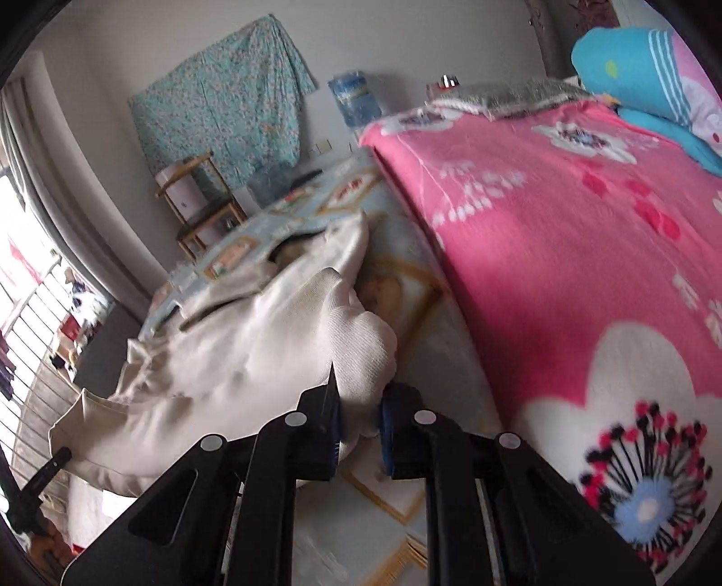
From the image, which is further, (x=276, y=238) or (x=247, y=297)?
(x=276, y=238)

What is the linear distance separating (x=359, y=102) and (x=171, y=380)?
1789mm

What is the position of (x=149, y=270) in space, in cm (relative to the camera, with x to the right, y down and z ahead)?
(-142.3, -19.3, 149.9)

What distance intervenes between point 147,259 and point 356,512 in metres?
1.955

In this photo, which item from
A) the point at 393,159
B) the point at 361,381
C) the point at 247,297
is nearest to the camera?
the point at 361,381

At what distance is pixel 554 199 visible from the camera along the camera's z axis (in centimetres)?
24.5

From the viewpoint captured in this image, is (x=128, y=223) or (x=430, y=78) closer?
(x=128, y=223)

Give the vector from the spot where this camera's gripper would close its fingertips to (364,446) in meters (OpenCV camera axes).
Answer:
(0.004, 0.074, 0.057)

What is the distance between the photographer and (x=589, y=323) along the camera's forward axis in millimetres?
145

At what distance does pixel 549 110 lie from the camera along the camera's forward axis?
0.475 meters

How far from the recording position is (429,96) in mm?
889

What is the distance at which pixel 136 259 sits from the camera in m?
1.427

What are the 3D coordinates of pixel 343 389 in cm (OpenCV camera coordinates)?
(-0.5, 3.2, 9.5)

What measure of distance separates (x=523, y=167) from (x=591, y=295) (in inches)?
9.84

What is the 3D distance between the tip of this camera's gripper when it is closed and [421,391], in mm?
82

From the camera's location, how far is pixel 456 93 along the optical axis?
580mm

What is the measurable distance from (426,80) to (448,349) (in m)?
2.130

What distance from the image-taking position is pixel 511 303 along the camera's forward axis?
0.663 feet

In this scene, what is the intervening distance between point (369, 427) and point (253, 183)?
194.7 cm

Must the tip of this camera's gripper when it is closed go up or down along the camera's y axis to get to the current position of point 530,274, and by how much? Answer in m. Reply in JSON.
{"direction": "up", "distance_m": 0.056}

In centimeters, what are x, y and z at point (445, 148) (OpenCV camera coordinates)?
(15.6, -26.8, 42.9)

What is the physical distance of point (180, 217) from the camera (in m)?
1.462

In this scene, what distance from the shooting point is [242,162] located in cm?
172.5

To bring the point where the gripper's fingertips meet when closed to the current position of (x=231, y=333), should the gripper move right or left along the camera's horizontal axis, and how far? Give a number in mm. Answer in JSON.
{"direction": "left", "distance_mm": 167}

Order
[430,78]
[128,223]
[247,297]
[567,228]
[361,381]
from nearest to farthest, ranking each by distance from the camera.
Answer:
[361,381], [567,228], [247,297], [128,223], [430,78]

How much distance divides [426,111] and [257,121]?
1441 millimetres

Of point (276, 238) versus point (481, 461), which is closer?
point (481, 461)
